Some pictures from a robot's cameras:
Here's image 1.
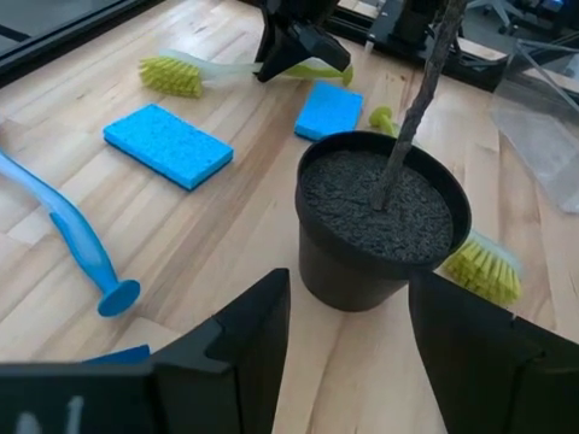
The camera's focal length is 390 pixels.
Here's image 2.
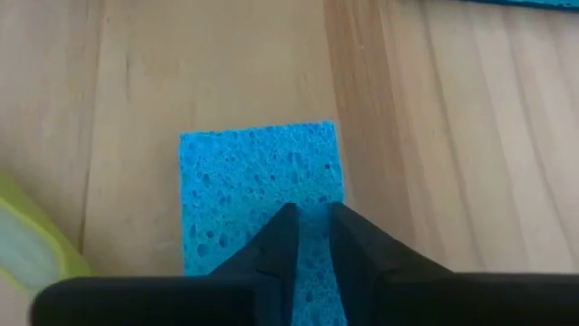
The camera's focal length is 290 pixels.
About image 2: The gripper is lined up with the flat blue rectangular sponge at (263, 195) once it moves 20 mm to the left and 6 mm up.
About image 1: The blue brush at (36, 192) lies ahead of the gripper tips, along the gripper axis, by 185 mm.
